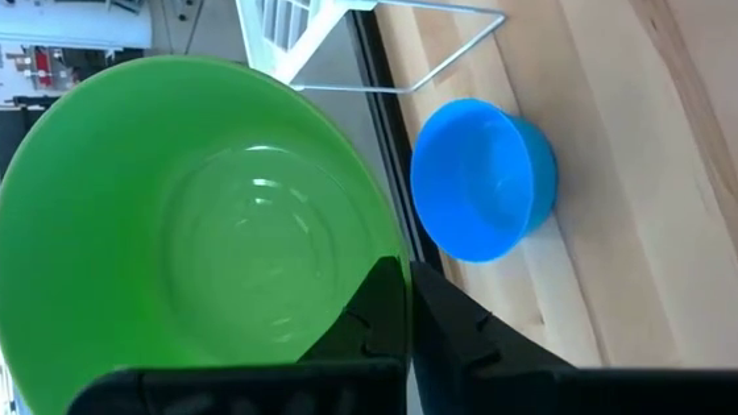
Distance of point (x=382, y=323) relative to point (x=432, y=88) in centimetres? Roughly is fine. 35 cm
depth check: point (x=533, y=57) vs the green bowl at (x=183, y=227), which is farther point (x=533, y=57)
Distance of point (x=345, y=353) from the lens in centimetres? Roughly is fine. 6 cm
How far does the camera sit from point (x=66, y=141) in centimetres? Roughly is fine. 12 cm
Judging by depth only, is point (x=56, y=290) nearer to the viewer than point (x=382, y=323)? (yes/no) no
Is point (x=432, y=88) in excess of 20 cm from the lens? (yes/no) yes
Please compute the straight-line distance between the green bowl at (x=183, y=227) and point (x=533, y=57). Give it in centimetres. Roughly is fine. 26 cm
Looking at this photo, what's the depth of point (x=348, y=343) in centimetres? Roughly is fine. 7 cm
